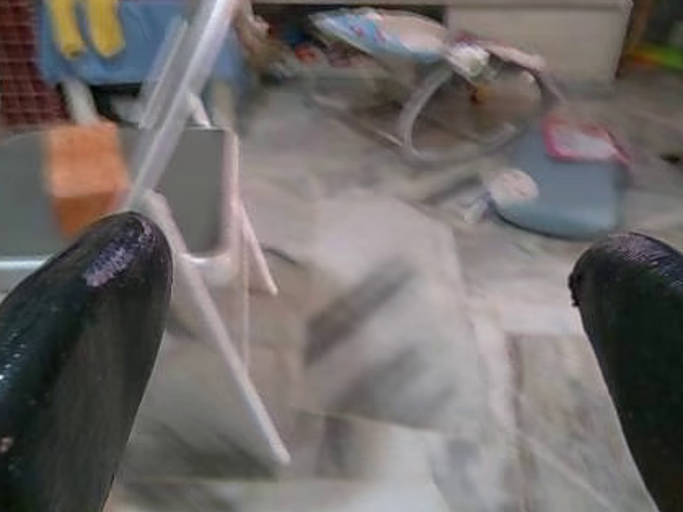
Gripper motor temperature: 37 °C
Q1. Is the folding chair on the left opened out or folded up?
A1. Opened out

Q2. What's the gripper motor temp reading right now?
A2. The gripper motor is reading 37 °C.

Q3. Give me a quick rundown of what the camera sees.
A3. It's a blurry indoor view of a cluttered floor, with two dark gripper fingers in the foreground. A folding chair with a block-like item on it is on the left. Further back there's a low item with a curved frame, a rounded flat-looking object on the floor and assorted clutter.

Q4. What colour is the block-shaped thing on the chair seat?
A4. It's orange.

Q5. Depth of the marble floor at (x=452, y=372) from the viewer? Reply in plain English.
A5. The depth of the marble floor at (x=452, y=372) is 1.16 m.

